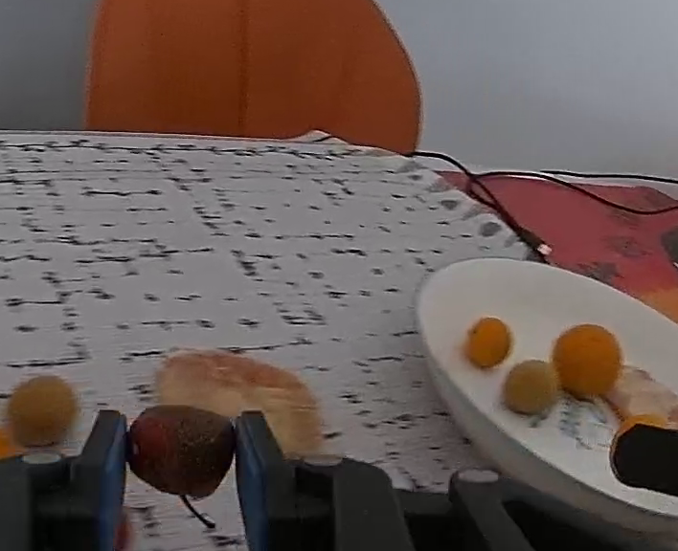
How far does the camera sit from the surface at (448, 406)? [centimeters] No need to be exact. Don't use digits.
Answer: thirty centimetres
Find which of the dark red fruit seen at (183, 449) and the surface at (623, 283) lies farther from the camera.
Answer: the surface at (623, 283)
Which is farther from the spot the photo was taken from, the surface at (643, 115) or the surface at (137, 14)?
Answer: the surface at (643, 115)
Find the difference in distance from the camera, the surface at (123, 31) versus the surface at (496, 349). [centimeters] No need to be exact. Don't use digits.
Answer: thirty-three centimetres
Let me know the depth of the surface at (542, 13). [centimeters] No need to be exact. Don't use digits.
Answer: one hundred ten centimetres
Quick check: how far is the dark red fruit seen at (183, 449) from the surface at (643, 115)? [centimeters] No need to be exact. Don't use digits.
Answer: one hundred centimetres
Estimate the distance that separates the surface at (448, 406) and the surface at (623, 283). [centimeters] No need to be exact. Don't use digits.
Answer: thirty-three centimetres
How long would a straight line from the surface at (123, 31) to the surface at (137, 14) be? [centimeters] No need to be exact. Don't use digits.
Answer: three centimetres
